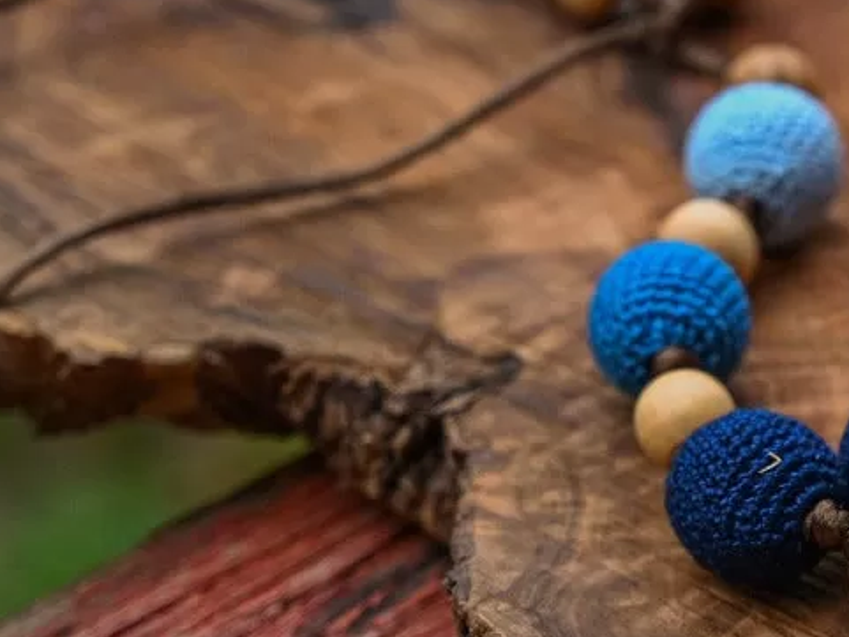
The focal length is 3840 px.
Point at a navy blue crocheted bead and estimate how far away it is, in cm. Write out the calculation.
Location: (749, 496)
Edge pixels: (722, 579), (777, 412)
Span in the image = sqrt((777 - 722)^2 + (579 - 412)^2) = 176 px
Physical span: about 2.1 cm
Distance from the camera = focal length * physical span / span in the image = 3840 * 2.1 / 176 = 45.8 cm
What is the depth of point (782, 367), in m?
0.513
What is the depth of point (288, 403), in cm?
51.0
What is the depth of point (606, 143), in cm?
56.1
